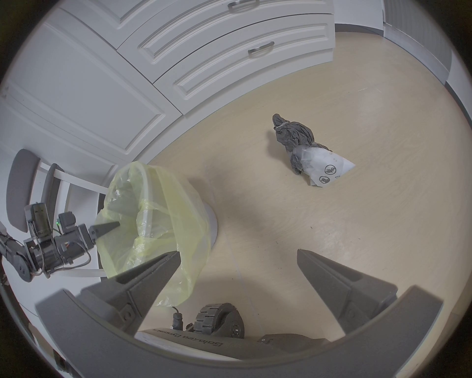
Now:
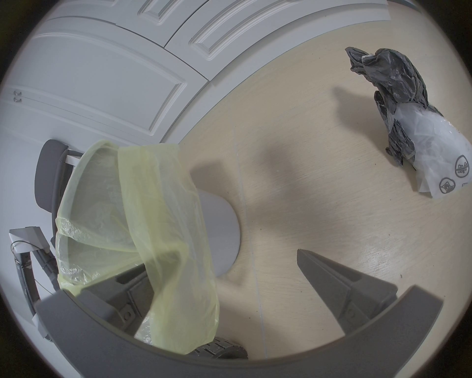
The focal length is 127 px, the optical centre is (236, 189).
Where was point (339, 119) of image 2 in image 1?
[268, 152]
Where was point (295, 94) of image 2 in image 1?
[244, 134]
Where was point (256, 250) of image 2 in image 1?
[227, 230]
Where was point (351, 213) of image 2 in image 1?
[274, 200]
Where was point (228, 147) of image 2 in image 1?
[200, 168]
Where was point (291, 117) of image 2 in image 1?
[241, 150]
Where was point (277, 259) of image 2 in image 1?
[240, 232]
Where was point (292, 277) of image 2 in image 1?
[251, 240]
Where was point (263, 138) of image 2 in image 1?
[224, 163]
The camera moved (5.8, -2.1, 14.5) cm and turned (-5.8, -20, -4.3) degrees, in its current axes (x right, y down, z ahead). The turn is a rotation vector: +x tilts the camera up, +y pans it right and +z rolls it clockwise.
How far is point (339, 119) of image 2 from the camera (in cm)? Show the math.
In image 1: (268, 152)
Lens distortion: too large to triangulate
Estimated depth ≈ 15.4 cm
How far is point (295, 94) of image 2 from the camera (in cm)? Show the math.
In image 1: (244, 134)
Lens distortion: too large to triangulate
Estimated depth ≈ 21.7 cm
